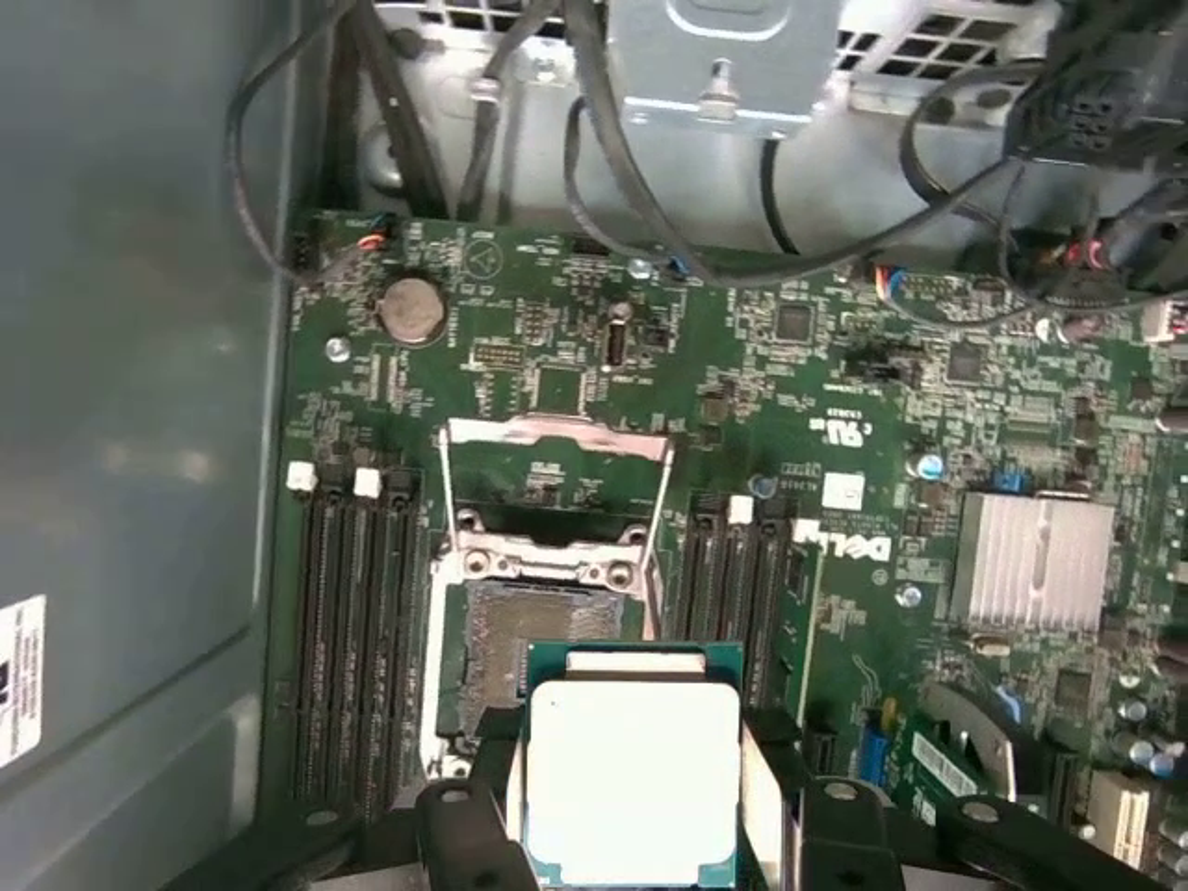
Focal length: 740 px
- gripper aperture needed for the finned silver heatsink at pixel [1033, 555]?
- Something like 4.8 centimeters.
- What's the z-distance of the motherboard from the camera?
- Approximately 24.5 centimeters.
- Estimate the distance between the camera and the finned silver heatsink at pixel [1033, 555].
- 23.8 centimeters, roughly.
